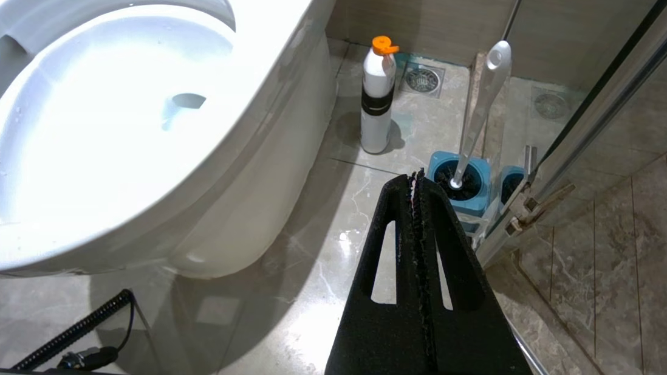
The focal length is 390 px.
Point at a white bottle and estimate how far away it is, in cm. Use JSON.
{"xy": [379, 66], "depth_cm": 65.7}
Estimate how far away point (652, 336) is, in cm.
66.6
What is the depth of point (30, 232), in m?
0.319
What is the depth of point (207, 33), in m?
0.548
